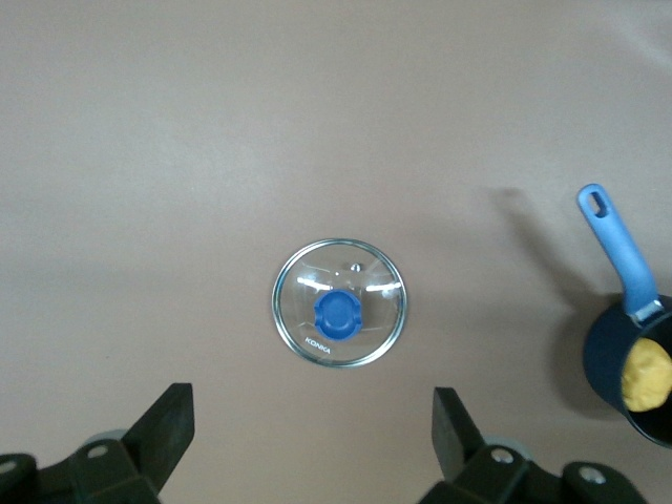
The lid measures 17 cm across.
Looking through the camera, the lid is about 47 cm away.
